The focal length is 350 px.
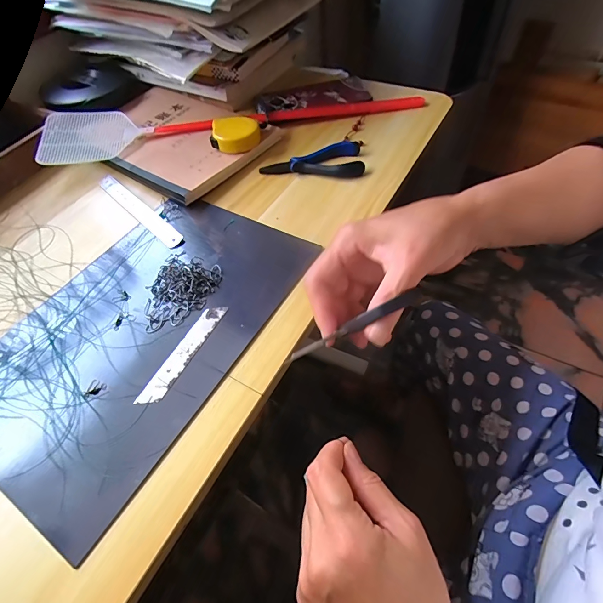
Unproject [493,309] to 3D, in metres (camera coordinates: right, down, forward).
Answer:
(0.685, 0.027, 1.263)

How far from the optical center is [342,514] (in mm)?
204

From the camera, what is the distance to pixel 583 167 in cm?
27.0

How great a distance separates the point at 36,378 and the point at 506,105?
4.538 ft

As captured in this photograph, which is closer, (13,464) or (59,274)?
(13,464)

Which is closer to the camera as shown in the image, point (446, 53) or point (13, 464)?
point (13, 464)

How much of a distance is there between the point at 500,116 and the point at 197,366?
50.90 inches

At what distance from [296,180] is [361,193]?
0.263ft

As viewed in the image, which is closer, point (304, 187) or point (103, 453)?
point (103, 453)

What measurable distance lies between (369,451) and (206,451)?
88.6cm

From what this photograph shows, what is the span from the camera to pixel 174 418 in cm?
26.3

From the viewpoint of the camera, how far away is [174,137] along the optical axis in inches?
18.42

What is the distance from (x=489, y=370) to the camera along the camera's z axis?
54.7cm

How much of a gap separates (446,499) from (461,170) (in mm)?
1095

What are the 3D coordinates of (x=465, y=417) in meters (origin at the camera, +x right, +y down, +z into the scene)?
(0.252, 0.177, 0.542)

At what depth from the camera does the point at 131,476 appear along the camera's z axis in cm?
24.1

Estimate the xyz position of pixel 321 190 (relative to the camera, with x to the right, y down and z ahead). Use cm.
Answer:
(2.4, -12.9, 41.1)

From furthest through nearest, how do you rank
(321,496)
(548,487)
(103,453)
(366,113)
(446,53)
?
(446,53), (366,113), (548,487), (103,453), (321,496)

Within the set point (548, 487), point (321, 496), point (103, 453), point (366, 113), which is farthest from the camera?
point (366, 113)

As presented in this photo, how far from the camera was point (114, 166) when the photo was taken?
0.447 metres

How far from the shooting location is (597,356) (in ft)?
3.710

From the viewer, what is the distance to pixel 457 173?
1.311 meters

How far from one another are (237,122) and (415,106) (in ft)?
0.829
